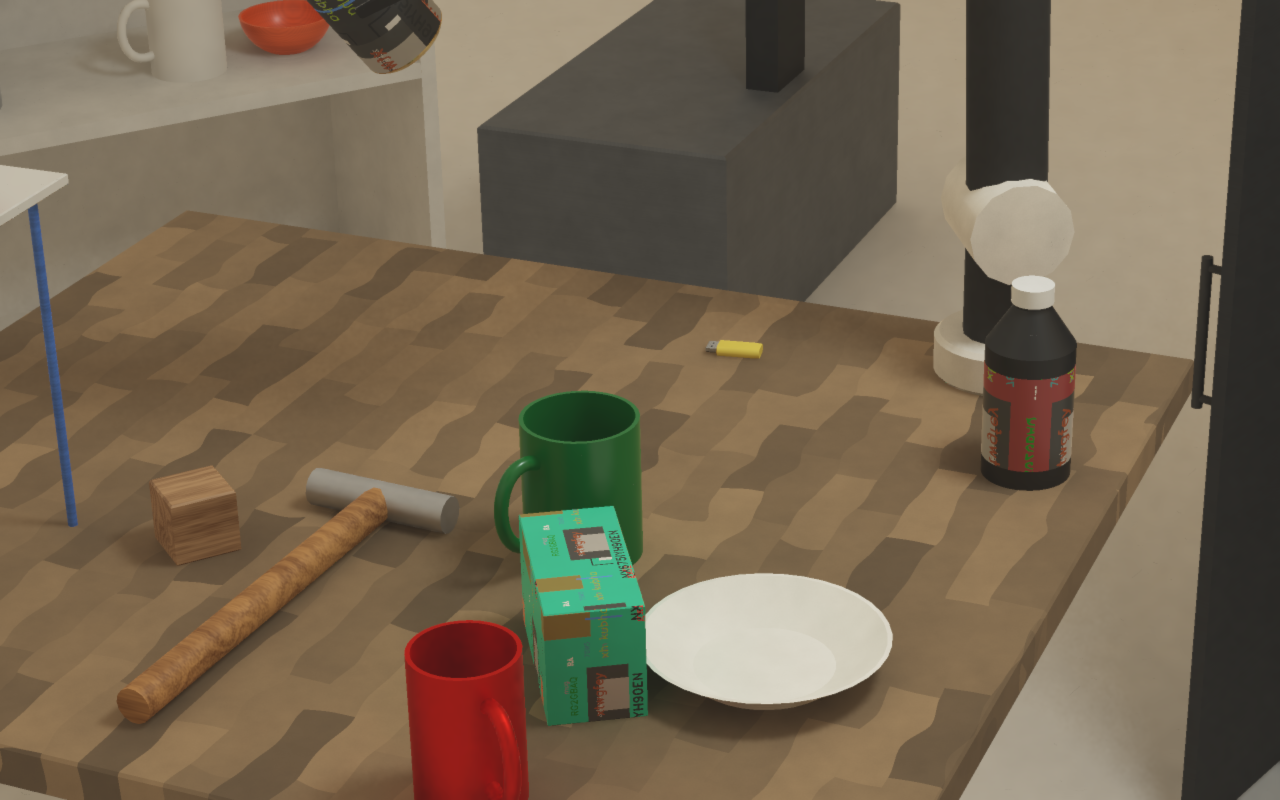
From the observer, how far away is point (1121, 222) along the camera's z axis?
13.879 feet

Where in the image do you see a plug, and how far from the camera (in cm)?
[735,349], 215.0 cm

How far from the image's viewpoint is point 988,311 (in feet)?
6.787

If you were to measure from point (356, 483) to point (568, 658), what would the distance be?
32.2 cm

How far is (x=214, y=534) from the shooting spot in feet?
6.128

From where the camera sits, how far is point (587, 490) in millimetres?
1807

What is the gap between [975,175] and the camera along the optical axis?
2033 mm

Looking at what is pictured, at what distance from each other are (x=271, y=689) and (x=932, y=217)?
8.803 feet

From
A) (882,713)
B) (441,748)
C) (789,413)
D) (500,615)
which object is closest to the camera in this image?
(441,748)

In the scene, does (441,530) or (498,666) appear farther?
(441,530)

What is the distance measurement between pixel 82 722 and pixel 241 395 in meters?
0.472

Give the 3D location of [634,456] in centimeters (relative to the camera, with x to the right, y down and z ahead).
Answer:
(-0.4, 3.8, 182.2)

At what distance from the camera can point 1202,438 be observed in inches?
139.70

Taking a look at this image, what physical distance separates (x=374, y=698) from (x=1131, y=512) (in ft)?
6.025

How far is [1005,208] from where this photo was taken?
201.3 centimetres

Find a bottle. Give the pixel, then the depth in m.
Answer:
(1028, 392), 1.904 m

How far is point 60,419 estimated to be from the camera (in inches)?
74.18

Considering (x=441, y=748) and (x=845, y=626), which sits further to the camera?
(x=845, y=626)

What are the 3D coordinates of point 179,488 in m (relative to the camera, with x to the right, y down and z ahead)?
(-0.317, 0.061, 1.868)
